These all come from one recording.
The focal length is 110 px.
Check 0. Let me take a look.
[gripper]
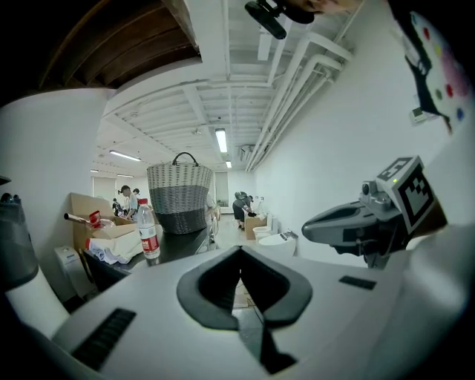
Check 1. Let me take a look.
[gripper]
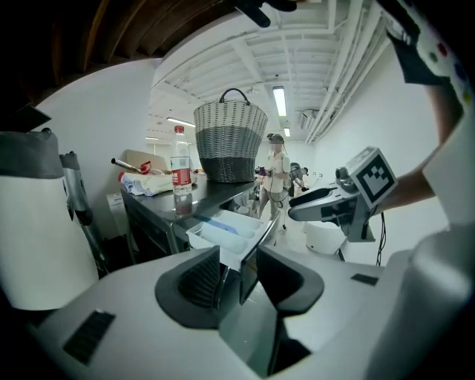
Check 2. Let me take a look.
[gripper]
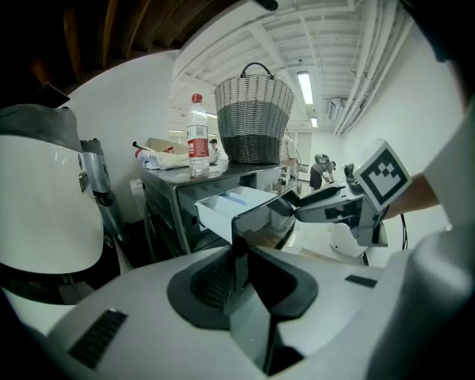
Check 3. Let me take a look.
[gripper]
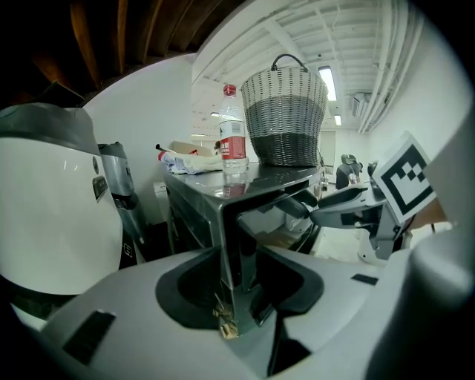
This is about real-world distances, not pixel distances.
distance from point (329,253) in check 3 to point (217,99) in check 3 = 4.15 meters
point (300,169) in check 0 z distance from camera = 1.69 meters
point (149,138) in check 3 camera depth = 1.01 meters
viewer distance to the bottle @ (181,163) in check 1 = 0.32 meters
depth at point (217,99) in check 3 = 2.63 meters
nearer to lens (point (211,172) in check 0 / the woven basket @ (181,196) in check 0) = The woven basket @ (181,196) in check 0
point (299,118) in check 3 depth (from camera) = 0.36 meters
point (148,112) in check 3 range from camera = 0.90 meters
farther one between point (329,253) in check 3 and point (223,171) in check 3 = Point (329,253) in check 3
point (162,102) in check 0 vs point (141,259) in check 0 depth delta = 1.06 meters
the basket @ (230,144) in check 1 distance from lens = 0.52 meters
